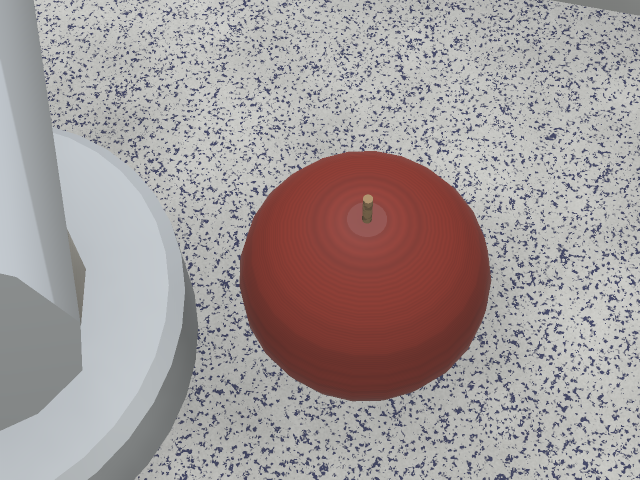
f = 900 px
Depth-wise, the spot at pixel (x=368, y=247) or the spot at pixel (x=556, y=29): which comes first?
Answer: the spot at pixel (x=368, y=247)
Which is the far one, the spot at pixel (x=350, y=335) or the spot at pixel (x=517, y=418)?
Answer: the spot at pixel (x=517, y=418)
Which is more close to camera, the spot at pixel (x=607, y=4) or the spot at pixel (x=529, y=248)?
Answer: the spot at pixel (x=529, y=248)
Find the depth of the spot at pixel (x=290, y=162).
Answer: 31.7 cm
